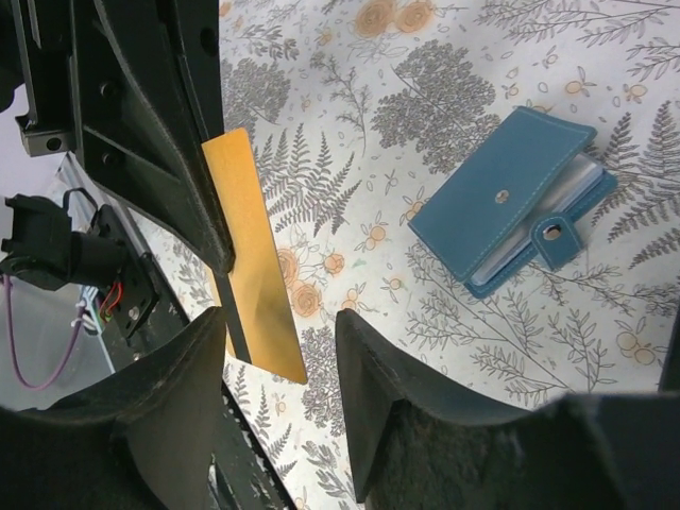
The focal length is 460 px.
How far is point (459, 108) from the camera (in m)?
0.332
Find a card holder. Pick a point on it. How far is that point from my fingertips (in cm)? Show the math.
Where the fingertips would meet: at (280, 316), depth ~ 14.9 cm
Card holder: at (498, 218), depth ~ 25.9 cm
Ahead = object depth - fingertip depth = 25.9 - 14.9 = 11.0 cm
Right of the fingertips ~ 12.3 cm
Down from the fingertips ~ -4.2 cm
Distance = sqrt(ahead**2 + right**2 + down**2) = sqrt(11.0**2 + 12.3**2 + (-4.2)**2) = 17.0 cm
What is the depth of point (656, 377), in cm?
23.3
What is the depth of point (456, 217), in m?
0.285
